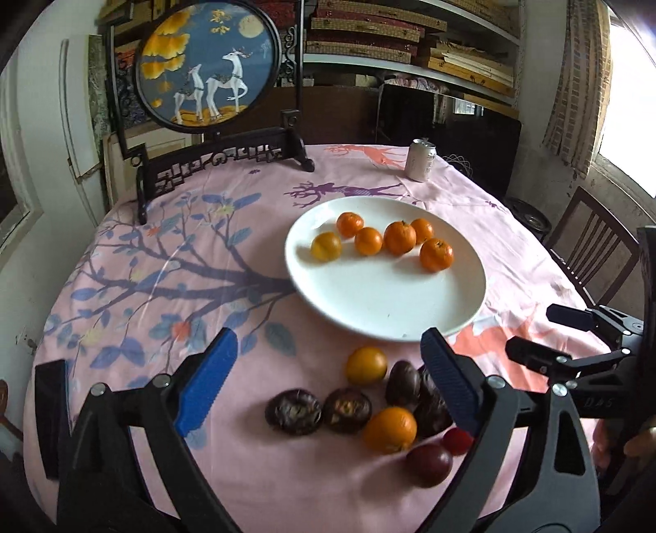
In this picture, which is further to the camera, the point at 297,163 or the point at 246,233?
the point at 297,163

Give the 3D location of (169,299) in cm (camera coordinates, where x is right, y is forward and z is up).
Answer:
(-19.3, 26.3, -4.8)

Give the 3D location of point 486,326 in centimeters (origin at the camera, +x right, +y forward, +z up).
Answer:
(19.3, 25.5, -8.1)

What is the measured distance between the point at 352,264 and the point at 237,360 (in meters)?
0.178

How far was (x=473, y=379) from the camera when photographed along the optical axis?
70mm

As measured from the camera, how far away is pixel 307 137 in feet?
3.696

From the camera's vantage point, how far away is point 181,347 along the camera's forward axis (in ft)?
0.718

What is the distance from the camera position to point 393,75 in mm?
1054

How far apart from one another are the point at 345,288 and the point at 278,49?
50.0 cm

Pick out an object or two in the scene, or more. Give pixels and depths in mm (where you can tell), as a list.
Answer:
- wooden chair (590,250)
- black stand (209,65): 333 mm
- drink can (420,160): 504 mm
- white plate (393,311): 264 mm

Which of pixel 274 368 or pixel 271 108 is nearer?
pixel 274 368

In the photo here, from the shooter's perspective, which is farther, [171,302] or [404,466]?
[171,302]

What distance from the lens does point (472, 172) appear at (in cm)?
124.3

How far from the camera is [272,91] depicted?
3.190 ft

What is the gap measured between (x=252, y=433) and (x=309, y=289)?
0.154 metres

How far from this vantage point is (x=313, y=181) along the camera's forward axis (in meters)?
0.492

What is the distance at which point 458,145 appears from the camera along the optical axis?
1153 mm

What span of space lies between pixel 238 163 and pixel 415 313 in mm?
522
